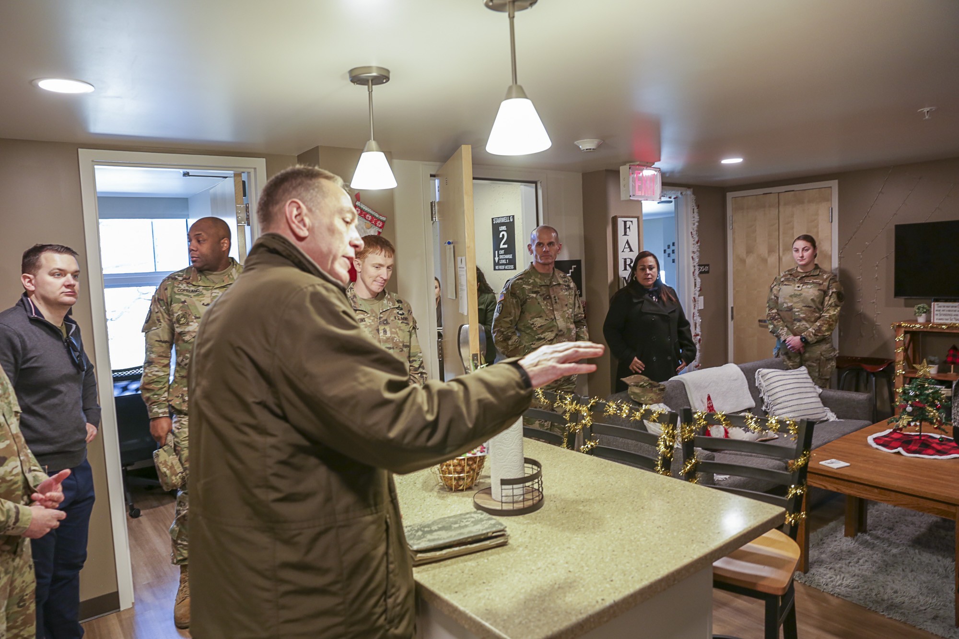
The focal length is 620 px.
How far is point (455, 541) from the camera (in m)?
1.328
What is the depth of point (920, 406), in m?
3.072
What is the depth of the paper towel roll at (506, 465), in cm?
153.9
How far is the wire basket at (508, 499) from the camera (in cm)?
153.3
